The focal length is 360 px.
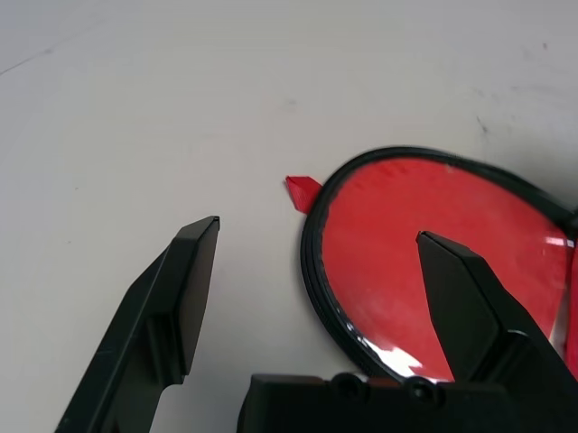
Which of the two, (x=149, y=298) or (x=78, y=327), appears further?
(x=78, y=327)

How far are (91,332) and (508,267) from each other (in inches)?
8.92

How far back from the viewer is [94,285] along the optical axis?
0.609 ft

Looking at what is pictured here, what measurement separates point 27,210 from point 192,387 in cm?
14.1

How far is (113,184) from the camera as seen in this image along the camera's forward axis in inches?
8.70

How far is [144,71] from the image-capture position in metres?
0.281

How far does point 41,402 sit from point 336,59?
1.024ft

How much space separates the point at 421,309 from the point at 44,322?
0.191 m

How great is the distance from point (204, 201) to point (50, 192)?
92 mm

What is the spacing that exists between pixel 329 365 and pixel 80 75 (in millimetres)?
275

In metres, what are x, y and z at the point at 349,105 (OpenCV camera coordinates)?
(0.048, -0.091, 0.282)

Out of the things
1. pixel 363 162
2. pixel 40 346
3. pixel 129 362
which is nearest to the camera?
pixel 129 362

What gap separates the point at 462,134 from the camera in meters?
0.282

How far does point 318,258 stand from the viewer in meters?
0.198

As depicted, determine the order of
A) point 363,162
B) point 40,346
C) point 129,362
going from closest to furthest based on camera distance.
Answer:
1. point 129,362
2. point 40,346
3. point 363,162

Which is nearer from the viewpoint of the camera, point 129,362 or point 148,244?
point 129,362

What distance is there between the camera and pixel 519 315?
80 mm

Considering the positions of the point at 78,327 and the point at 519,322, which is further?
the point at 78,327

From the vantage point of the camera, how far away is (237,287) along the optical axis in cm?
19.2

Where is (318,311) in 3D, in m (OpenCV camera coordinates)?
(0.015, 0.048, 0.186)

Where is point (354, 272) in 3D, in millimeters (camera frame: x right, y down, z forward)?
(36, 29, 196)

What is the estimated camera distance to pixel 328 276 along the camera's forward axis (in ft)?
0.634

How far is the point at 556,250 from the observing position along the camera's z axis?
213 millimetres
